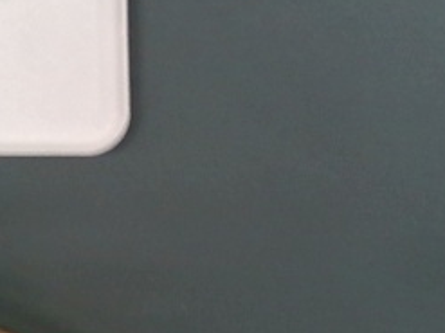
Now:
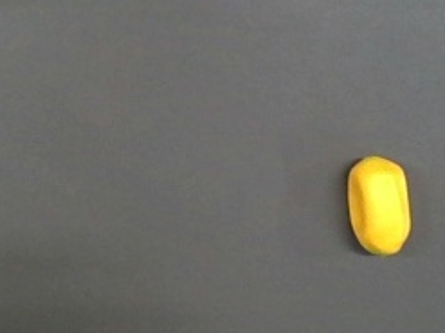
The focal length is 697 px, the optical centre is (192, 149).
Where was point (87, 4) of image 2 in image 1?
out of view
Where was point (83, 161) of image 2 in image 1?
[345, 146]
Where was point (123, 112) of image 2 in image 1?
[388, 91]
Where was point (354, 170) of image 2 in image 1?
out of view
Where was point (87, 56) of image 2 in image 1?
[348, 34]
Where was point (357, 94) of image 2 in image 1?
out of view
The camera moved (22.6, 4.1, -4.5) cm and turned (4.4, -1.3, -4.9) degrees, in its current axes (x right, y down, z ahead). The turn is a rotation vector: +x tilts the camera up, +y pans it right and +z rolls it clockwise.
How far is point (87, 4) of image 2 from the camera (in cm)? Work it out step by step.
In image 1: out of view, so can't triangulate
Depth by eye ≈ 57.9 cm
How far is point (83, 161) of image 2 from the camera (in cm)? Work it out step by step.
In image 1: (345, 146)
Lens distortion: small
With the camera's turn undone = (345, 146) rotated by (-4.4, 1.3, 4.9) degrees = (360, 214)
Shift in x = 360 − 83 = 277 px
Pixels from centre = 360 − 192 = 168 px
Depth = (focal length × move right − pixels from centre × move ahead) ÷ shift = (697 × 22.6 − 168 × (-4.5)) ÷ 277 = (15752.2 − (-756)) ÷ 277 = 16508.2 ÷ 277 = 59.6 cm
